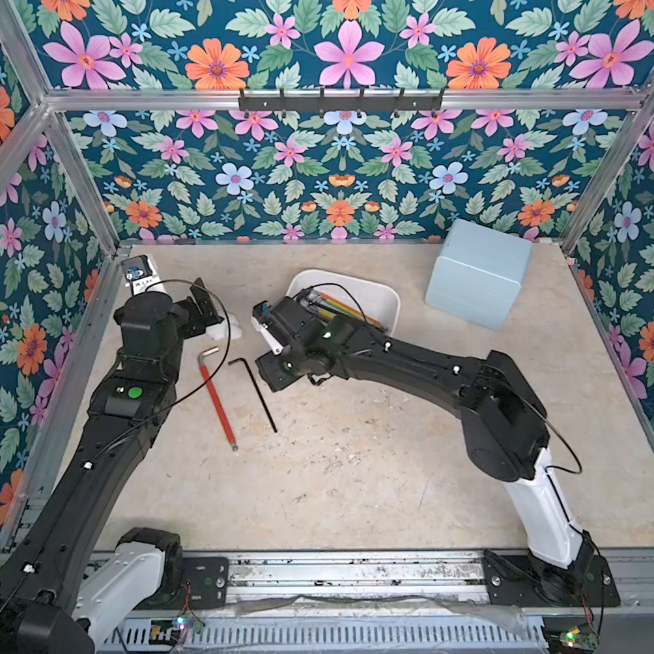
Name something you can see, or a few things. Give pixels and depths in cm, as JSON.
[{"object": "aluminium base rail", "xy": [498, 589], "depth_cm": 74.2}, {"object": "pale blue stacked box", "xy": [481, 274], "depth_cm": 94.9}, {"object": "red handled hex key", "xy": [203, 369], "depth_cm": 99.4}, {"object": "thin black hex key", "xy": [256, 388], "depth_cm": 96.8}]
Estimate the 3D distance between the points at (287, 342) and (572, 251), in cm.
91.1
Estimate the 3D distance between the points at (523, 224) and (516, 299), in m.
0.357
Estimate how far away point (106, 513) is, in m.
0.483
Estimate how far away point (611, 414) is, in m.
0.942
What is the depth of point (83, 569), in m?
0.446
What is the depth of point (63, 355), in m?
1.066
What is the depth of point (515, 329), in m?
1.072
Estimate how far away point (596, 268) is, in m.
1.153
